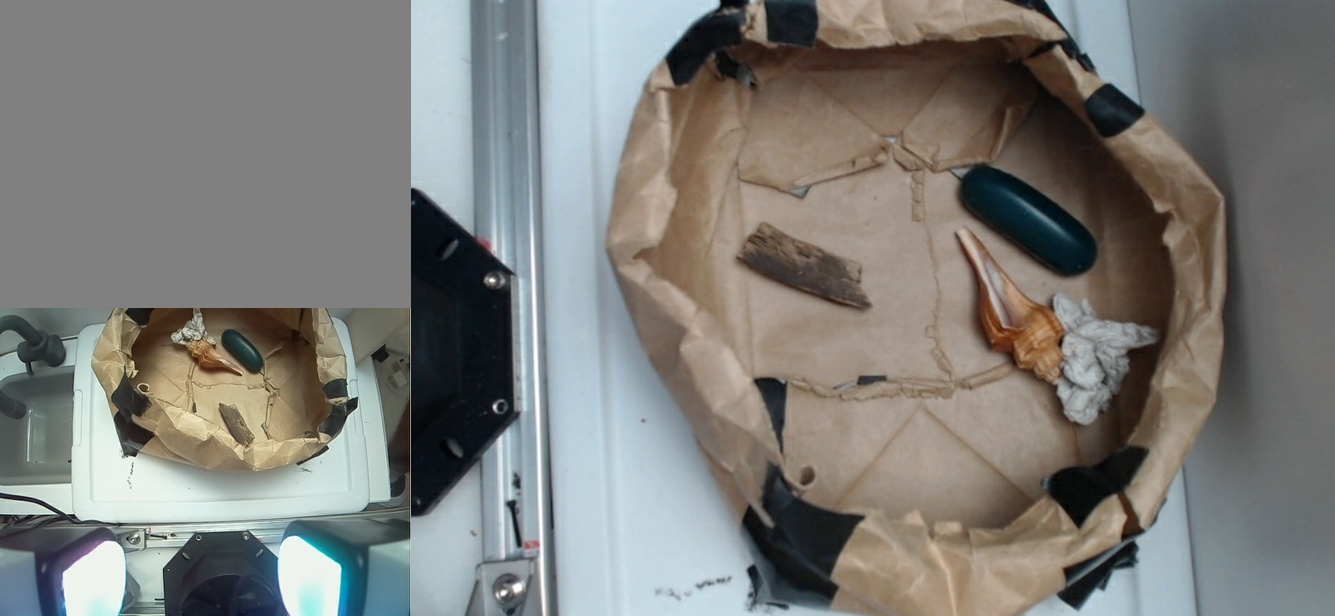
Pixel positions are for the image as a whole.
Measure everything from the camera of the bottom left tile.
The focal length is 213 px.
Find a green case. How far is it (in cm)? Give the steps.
Position in the image: (242, 350)
Endpoints: (235, 358), (251, 343)
Apparent size = sqrt((251 - 235)^2 + (358 - 343)^2) = 22 px
Actual size ≈ 2.9 cm
Distance from the camera = focal length * actual size / apparent size = 213 * 2.9 / 22 = 28.1 cm
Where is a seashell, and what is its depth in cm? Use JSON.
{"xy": [208, 353], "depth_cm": 28.4}
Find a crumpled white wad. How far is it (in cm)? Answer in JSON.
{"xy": [191, 332], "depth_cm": 27.8}
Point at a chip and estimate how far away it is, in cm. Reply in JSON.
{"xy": [235, 423], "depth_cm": 28.6}
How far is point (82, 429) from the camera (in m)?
0.296
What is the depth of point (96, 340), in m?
0.308
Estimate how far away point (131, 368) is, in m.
0.224
